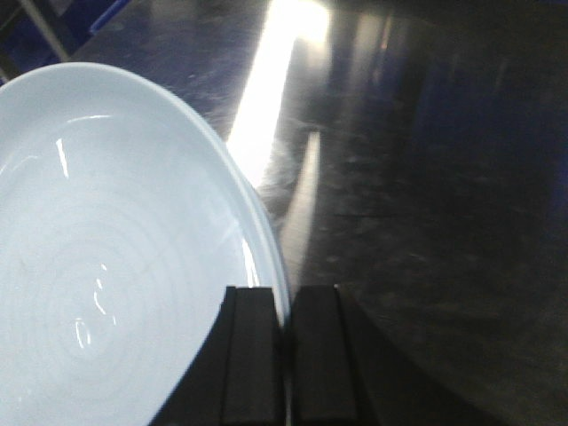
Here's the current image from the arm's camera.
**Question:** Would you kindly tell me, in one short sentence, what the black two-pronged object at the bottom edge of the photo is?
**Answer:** It appears to be the gripper holding the camera's view, with two dark fingers.

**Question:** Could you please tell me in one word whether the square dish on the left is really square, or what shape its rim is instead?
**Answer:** Round

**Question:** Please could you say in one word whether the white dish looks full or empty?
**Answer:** Empty

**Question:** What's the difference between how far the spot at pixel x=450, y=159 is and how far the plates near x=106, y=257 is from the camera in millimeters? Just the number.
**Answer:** 165

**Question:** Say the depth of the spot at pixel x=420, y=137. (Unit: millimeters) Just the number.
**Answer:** 339

